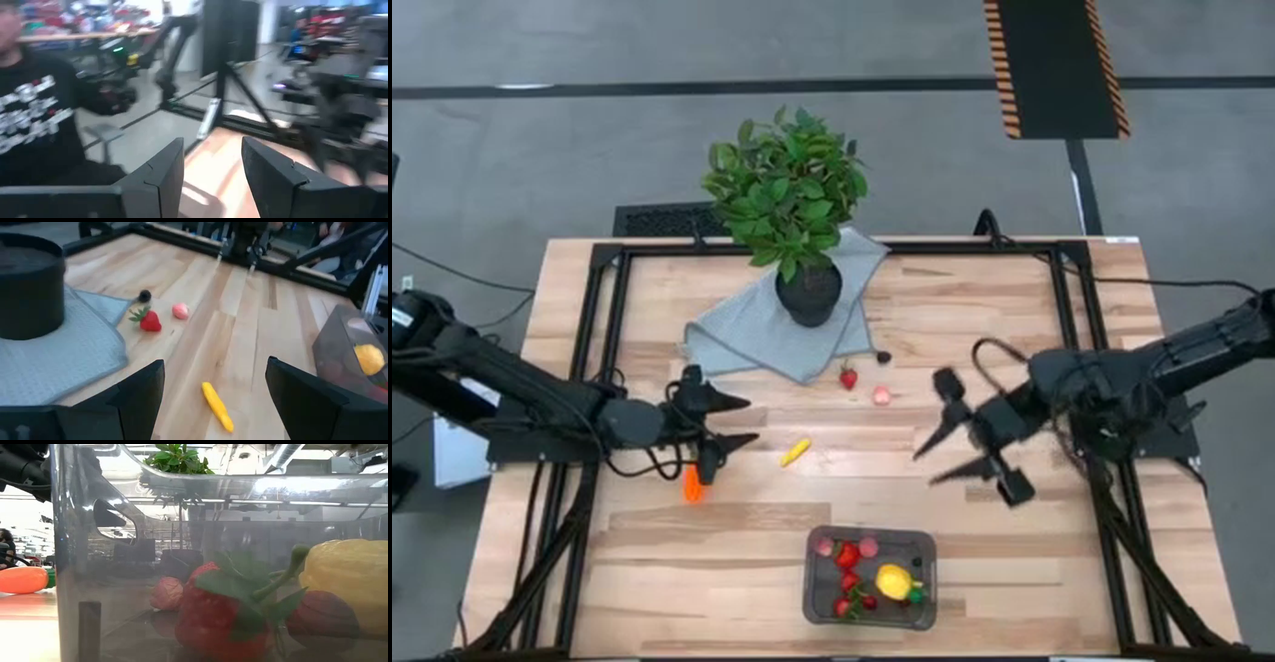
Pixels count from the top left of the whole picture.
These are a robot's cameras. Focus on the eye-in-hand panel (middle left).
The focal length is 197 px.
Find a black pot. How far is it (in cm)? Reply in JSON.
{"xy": [30, 288], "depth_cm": 21.5}
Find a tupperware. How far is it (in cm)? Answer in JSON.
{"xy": [339, 352], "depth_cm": 27.9}
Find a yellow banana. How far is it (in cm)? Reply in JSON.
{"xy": [217, 405], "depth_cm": 23.4}
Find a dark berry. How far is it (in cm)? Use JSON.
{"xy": [144, 296], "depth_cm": 37.2}
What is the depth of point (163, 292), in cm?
42.2
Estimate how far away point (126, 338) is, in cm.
29.9
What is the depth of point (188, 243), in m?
0.656
